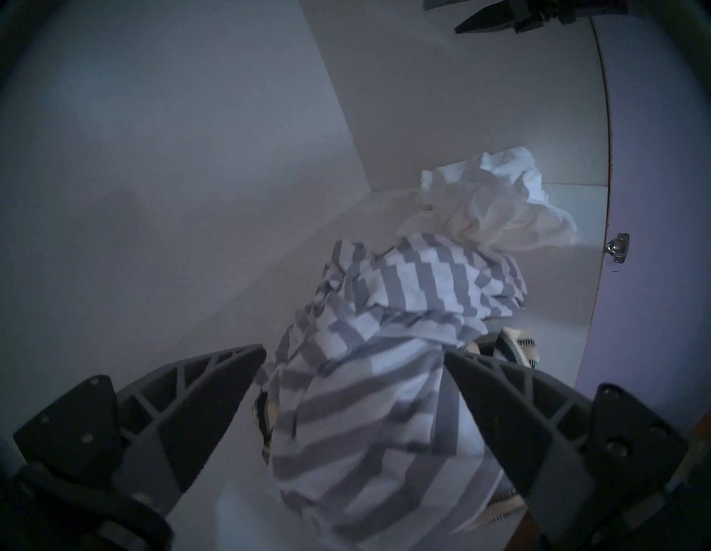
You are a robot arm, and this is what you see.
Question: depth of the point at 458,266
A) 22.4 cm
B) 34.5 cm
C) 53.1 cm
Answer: A

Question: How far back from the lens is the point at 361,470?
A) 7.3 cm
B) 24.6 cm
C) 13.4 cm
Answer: C

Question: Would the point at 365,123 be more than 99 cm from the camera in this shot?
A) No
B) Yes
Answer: A

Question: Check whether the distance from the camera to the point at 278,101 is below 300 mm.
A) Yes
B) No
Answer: B

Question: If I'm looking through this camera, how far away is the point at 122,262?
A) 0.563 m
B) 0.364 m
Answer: B

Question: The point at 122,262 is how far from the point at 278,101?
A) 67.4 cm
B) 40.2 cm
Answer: B

